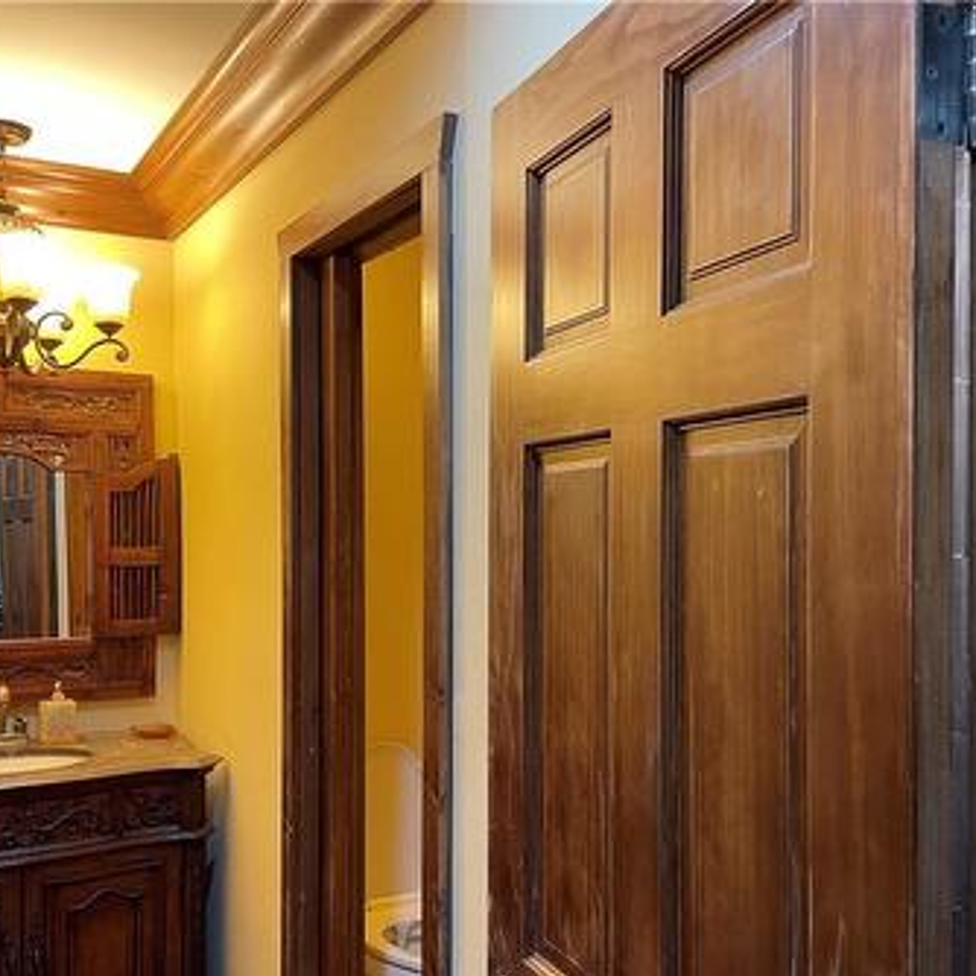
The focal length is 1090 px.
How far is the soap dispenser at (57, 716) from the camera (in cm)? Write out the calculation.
Edge pixels: (58, 680), (56, 745)
True span ≈ 18.1 cm
Apparent span = √((58 - 56)² + (745 - 680)²) = 65 px
Depth = focal length · true span / apparent span = 1090 · 18.1 / 65 = 303.5 cm
